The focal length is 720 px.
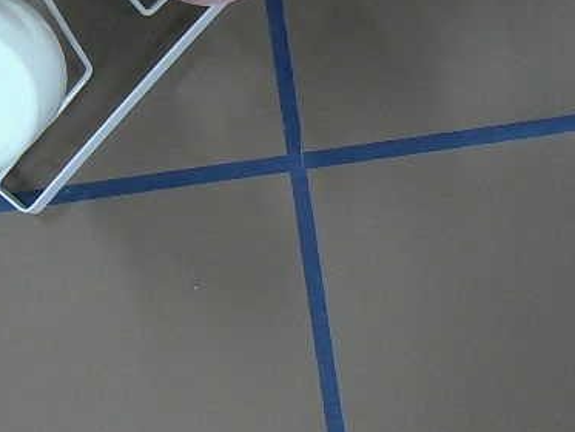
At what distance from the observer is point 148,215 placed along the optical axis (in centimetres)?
41.0

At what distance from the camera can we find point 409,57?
0.42 meters

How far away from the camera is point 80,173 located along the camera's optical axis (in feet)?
1.35

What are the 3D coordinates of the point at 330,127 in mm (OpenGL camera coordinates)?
(25, 51, -414)

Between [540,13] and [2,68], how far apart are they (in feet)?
1.00

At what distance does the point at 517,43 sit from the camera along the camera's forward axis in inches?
16.47

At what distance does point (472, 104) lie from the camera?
16.36 inches

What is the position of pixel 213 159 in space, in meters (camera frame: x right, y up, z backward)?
(-0.042, 0.032, -0.413)

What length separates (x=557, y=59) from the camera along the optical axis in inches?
16.45

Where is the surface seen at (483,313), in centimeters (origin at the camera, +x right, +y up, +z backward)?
(11.2, -5.6, -40.6)

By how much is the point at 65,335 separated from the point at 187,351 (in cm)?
6.9

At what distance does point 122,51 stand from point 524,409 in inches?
12.08

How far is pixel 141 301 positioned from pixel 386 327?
140mm

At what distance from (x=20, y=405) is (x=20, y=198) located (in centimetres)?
11.6

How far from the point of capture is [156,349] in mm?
403

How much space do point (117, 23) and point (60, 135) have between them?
0.07 metres

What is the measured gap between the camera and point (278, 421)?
400 millimetres

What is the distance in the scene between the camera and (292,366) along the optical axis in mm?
403
